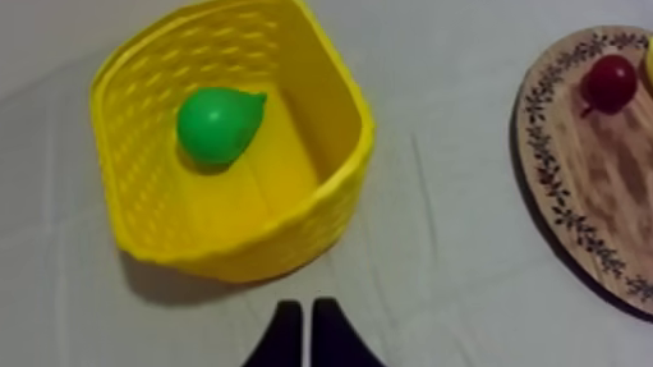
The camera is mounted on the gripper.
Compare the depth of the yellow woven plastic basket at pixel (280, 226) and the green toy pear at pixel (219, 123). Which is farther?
My answer is the green toy pear.
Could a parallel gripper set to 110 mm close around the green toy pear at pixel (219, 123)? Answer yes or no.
Yes.
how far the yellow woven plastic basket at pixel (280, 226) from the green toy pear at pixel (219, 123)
Somewhere around 162 mm.
